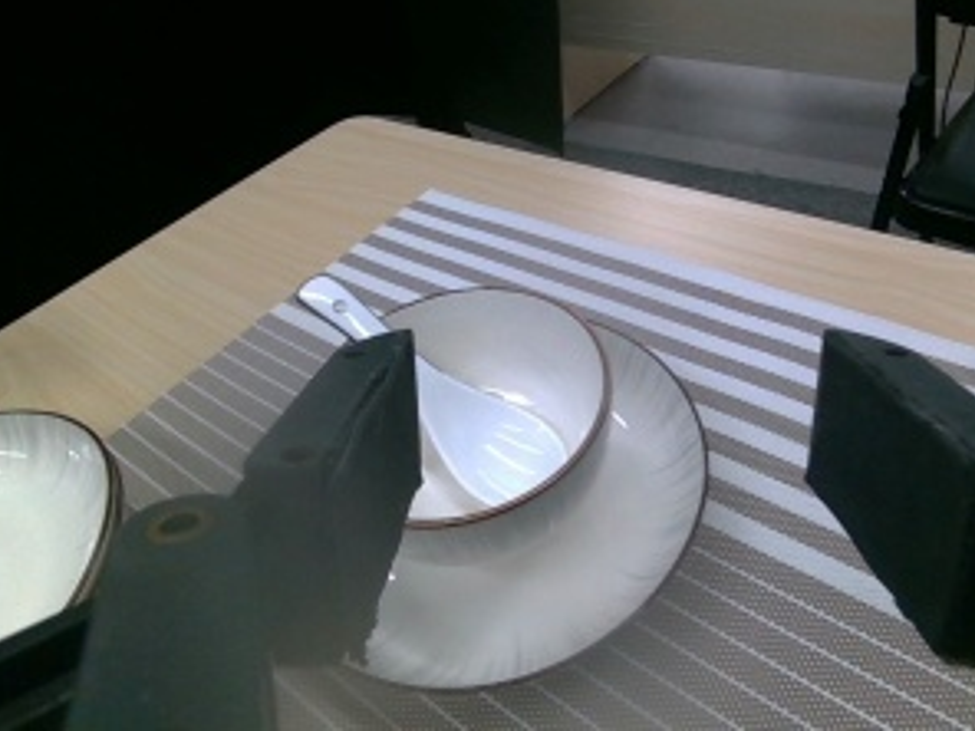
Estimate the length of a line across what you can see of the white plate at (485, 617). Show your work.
Physical span ≈ 15.0 cm
Edges: (416, 685), (684, 394)
Apparent span = √((684 - 416)² + (685 - 394)²) = 396 px
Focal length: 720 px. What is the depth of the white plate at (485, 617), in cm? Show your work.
Distance from the camera = focal length · physical span / apparent span = 720 · 15.0 / 396 = 27.3 cm
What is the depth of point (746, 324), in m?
0.37
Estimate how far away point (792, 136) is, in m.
1.78
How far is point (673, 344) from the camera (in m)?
0.37
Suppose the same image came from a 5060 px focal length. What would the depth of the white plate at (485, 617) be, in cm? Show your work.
Distance from the camera = focal length · physical span / apparent span = 5060 · 15.0 / 396 = 191.7 cm
